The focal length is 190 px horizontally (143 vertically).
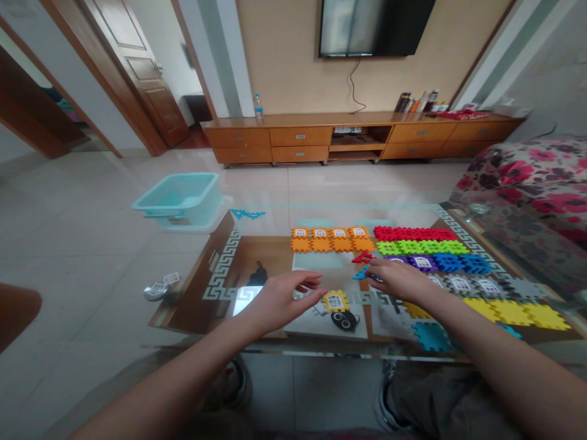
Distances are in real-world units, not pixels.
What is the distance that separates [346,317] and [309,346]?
279 millimetres

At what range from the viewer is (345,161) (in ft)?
6.100

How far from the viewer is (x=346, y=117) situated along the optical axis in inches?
69.02

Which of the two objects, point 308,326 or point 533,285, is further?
point 308,326

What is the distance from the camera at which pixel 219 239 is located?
2.426 feet

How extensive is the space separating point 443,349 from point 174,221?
2.295ft

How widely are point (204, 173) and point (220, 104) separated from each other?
1564 millimetres

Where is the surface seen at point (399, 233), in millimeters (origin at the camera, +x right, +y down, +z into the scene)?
(299, 49, 535)

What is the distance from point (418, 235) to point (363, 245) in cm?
16.2

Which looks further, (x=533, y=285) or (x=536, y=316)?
(x=533, y=285)

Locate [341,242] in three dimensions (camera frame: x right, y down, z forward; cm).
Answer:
(13.0, 8.3, 51.7)

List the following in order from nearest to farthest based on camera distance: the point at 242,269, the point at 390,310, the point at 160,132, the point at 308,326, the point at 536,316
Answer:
1. the point at 536,316
2. the point at 308,326
3. the point at 390,310
4. the point at 242,269
5. the point at 160,132

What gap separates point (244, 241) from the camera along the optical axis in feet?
3.187

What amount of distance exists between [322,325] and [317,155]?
1.692 metres

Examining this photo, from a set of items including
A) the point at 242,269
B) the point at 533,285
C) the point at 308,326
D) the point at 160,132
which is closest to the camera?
the point at 533,285

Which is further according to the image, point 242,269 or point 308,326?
point 242,269

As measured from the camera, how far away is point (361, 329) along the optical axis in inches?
20.61

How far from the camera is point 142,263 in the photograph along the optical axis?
1096mm

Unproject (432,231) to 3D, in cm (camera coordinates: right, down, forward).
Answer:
(39.1, 4.4, 53.3)

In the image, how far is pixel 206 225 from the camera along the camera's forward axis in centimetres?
60.4

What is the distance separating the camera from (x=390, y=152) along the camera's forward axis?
5.551ft

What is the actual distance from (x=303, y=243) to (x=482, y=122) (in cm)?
197.1

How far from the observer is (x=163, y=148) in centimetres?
227.6
